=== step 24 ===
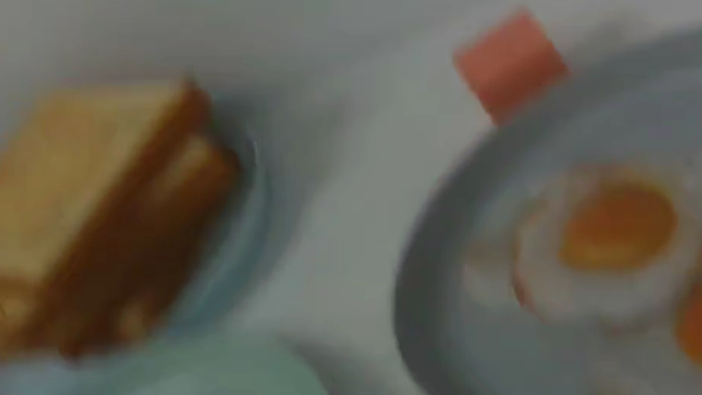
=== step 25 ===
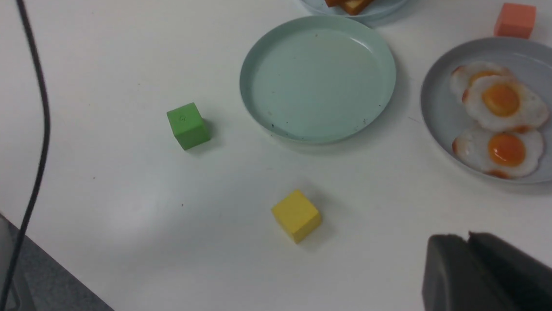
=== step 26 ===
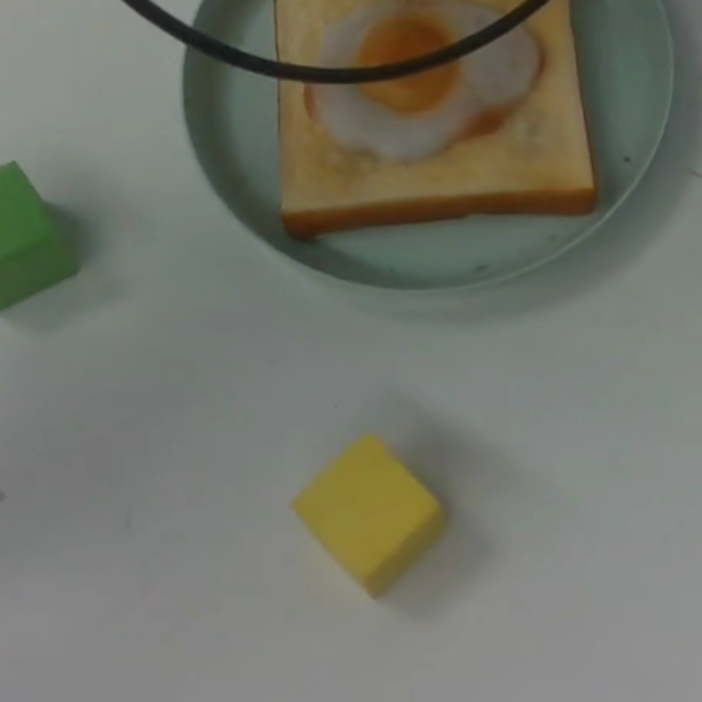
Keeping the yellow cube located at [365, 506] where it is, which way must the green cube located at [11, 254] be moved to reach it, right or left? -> right
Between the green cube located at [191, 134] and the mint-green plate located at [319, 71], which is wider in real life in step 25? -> mint-green plate
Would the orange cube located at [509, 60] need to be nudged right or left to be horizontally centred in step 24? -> left
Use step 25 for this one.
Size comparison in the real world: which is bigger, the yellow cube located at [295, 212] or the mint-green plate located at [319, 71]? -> mint-green plate
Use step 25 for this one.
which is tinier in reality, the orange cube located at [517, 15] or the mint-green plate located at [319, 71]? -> orange cube
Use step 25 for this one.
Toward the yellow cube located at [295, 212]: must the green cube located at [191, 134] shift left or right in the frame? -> right
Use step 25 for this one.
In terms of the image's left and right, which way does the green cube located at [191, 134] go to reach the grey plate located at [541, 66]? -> right
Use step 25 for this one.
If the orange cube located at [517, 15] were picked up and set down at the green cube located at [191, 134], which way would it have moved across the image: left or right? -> left
